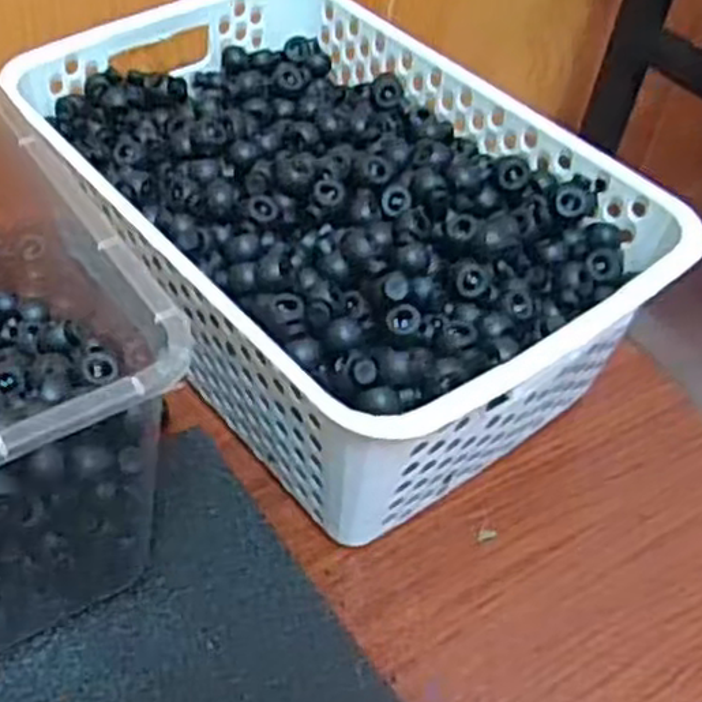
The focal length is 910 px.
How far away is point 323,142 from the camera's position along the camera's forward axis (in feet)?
1.536

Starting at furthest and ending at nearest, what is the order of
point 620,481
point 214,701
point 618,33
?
point 618,33 → point 620,481 → point 214,701

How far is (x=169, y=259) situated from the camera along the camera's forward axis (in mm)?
371

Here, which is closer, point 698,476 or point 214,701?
point 214,701

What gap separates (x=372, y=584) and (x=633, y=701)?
0.383ft

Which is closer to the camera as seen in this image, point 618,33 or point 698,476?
point 698,476

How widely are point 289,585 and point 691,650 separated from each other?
17.6cm

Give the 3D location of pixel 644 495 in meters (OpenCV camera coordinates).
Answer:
(0.142, 0.071, 0.459)

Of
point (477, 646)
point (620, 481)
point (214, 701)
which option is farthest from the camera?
point (620, 481)

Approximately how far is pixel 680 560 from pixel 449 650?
0.124 metres

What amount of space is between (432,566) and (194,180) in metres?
0.211

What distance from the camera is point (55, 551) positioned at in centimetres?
33.0

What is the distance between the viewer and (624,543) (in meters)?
0.440

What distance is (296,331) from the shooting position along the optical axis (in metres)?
0.367

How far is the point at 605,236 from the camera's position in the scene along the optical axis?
1.453ft

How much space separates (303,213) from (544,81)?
60.3 cm

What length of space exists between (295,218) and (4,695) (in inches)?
9.46

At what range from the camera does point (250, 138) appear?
46.3 centimetres

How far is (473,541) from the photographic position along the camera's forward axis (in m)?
0.431

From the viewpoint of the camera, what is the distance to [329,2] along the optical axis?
539 millimetres

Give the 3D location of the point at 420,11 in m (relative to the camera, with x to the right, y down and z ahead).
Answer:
(0.057, -0.288, 0.789)

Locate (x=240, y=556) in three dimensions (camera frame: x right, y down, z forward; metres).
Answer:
(-0.049, 0.091, 0.398)
